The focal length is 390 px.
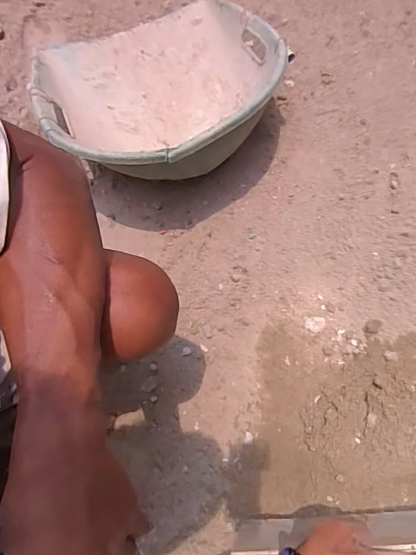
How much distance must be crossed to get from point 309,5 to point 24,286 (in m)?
0.823

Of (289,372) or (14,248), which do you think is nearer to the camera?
(14,248)

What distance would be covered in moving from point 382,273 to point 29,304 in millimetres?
552

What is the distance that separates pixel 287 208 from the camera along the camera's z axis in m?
0.685

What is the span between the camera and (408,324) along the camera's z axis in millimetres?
610

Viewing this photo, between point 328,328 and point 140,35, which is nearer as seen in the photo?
point 328,328

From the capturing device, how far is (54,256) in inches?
11.58

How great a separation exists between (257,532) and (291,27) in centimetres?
86.7

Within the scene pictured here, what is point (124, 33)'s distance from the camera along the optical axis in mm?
781

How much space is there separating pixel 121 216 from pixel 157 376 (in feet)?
0.949

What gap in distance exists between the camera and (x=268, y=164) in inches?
27.88

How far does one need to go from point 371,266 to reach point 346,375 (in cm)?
19.8

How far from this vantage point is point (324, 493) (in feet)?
1.623

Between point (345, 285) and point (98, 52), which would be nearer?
point (345, 285)

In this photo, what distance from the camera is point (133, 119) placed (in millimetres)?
741

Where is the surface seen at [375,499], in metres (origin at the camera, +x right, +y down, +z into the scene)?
(0.229, 0.302, 0.484)

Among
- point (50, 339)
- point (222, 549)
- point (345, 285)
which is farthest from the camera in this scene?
point (345, 285)

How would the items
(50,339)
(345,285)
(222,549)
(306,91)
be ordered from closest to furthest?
(50,339), (222,549), (345,285), (306,91)

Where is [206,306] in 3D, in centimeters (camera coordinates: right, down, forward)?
(0.6, 5.2, 65.5)

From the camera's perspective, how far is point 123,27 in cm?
79.9

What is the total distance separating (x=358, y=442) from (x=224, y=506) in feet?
0.757

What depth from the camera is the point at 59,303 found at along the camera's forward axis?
28.4cm

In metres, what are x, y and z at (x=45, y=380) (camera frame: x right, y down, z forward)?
(-0.101, 0.067, 0.263)
